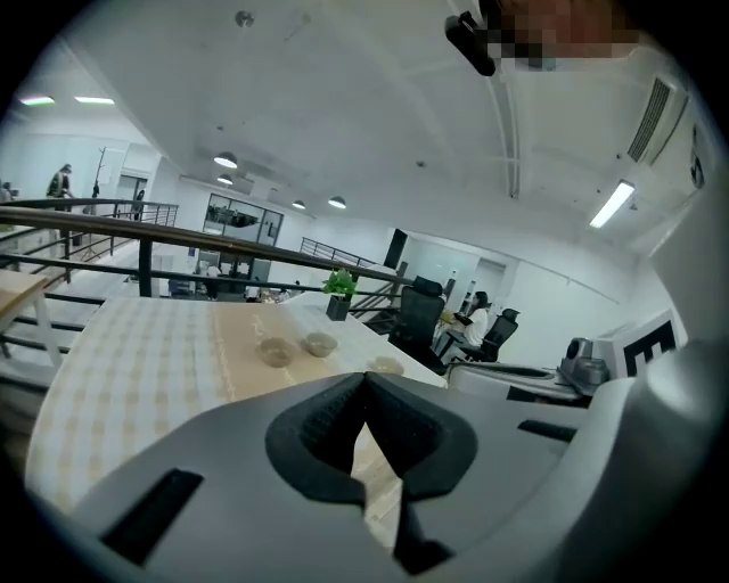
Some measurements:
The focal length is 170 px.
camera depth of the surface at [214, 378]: 0.32m
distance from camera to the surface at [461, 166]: 2.55m
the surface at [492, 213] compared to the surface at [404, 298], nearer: The surface at [404, 298]
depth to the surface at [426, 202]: 3.49m
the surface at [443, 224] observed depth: 3.38m
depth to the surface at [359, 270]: 1.46m
